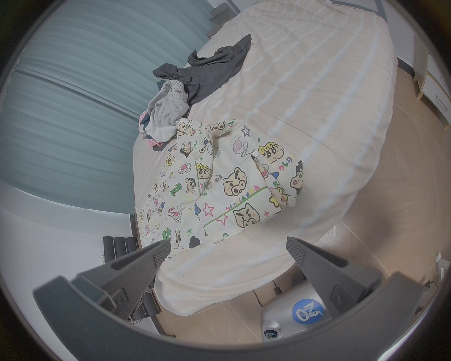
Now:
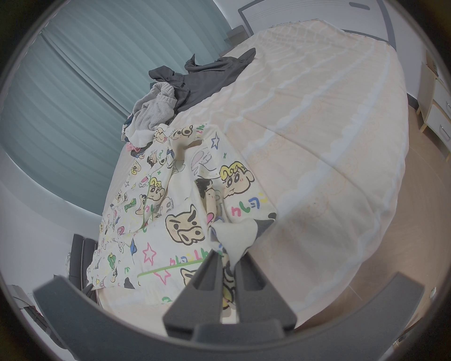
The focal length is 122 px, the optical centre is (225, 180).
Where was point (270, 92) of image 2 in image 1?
[274, 85]
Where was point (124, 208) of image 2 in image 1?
[170, 193]
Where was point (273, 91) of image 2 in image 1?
[277, 84]
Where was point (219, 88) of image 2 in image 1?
[227, 79]
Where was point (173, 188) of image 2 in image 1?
[218, 167]
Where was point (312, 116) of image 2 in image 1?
[307, 107]
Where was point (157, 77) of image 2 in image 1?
[162, 75]
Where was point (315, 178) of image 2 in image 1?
[310, 150]
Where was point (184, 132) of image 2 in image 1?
[219, 127]
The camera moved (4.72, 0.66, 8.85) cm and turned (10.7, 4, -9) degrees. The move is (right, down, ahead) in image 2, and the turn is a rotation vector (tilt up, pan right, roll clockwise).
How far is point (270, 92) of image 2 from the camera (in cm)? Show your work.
Match in image 1: (274, 85)
Lens distortion: too large to triangulate
Estimated depth ≈ 19.1 cm
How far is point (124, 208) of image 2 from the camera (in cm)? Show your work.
Match in image 1: (170, 193)
Lens distortion: too large to triangulate
Estimated depth ≈ 24.8 cm
